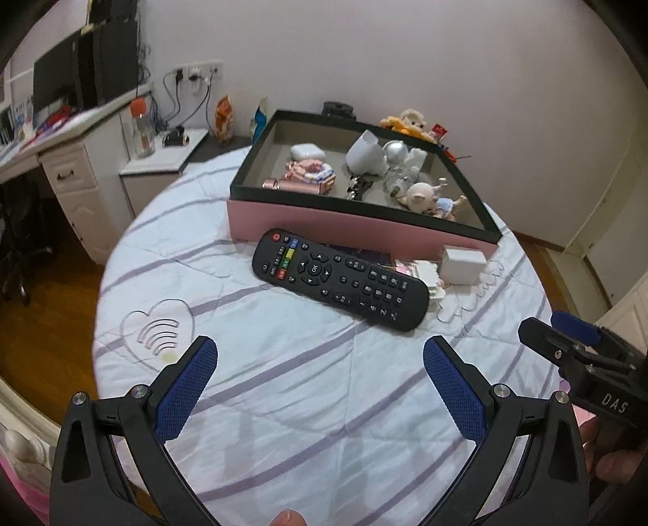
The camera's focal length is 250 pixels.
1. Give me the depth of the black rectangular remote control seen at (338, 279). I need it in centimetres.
19.6 cm
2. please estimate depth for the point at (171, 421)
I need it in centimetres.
6.1 cm
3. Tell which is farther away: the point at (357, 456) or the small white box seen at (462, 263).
the small white box seen at (462, 263)
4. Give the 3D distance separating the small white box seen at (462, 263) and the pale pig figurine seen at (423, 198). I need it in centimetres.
9.5 cm
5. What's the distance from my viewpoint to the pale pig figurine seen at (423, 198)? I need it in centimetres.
26.7 cm
